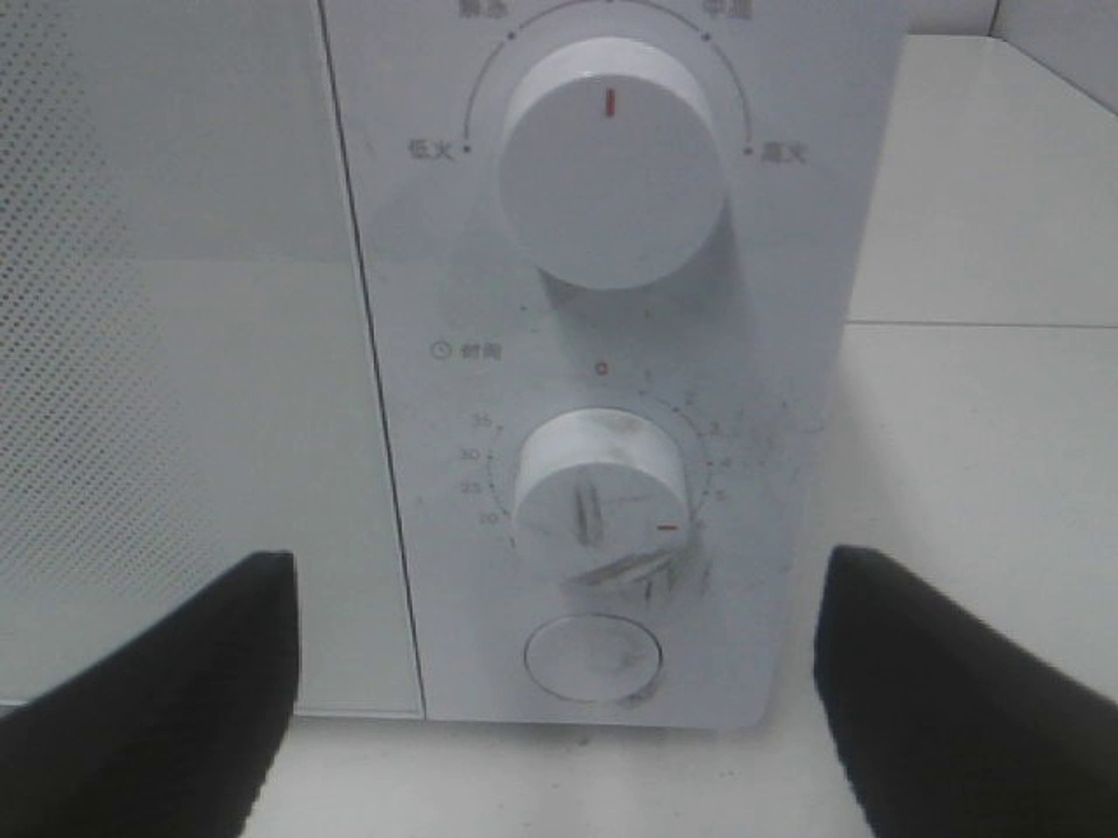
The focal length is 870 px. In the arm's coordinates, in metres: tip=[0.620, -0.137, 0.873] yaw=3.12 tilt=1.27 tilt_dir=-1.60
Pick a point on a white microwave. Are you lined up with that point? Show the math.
White microwave: pixel (444, 301)
Going straight down, the gripper lands: below the picture
Gap right in the picture ≈ -0.021 m
Gap up in the picture ≈ 0.069 m
Picture right, in the arm's axes = (cos(yaw), sin(yaw)) = (cos(3.12), sin(3.12)) = (-1.000, 0.022)
Picture up, in the arm's axes = (-sin(yaw), cos(yaw)) = (-0.022, -1.000)
Move = gap right * picture right + gap up * picture up = -0.021 * (-1.000, 0.022) + 0.069 * (-0.022, -1.000) = (0.019, -0.069) m
Target = tip + move = (0.620, -0.137) + (0.019, -0.069) = (0.639, -0.206) m
Distance to move = sqrt(0.019^2 + (-0.069)^2) = 0.072 m
Lined up (within 0.02 m)? 0.072 >= 0.02, so no
